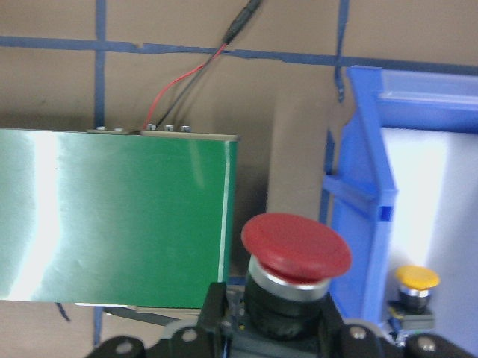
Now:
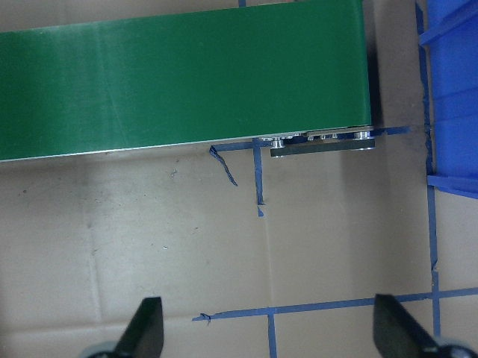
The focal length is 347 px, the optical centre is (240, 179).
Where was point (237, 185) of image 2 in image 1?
[70, 320]
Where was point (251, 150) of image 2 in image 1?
hidden
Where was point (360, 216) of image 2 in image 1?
out of view
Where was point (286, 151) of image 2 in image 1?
[118, 314]
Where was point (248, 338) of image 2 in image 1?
out of view
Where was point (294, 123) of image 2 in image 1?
[122, 294]
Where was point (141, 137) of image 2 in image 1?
out of view
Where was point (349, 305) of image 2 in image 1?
out of view
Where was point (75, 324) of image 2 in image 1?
out of view
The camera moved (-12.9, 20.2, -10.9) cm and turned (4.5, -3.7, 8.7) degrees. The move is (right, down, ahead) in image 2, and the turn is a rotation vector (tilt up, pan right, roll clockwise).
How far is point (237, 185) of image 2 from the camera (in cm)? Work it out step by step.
Match in image 1: (70, 320)
Lens distortion: small
Corrected for the turn = (70, 320) rotated by (-4.5, 3.7, -8.7) degrees = (116, 371)
Parallax in y = 371 - 185 = 186 px
Pixels from centre = 371 - 179 = 192 px
Depth = (focal length · move down - pixels from centre · move ahead) / parallax = (347 · 20.2 - 192 · (-10.9)) / 186 = (7009.4 - (-2092.8)) / 186 = 9102.2 / 186 = 48.9 cm
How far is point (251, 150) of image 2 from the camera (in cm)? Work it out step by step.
Match in image 1: hidden, so can't triangulate
Estimated depth ≈ 48.3 cm
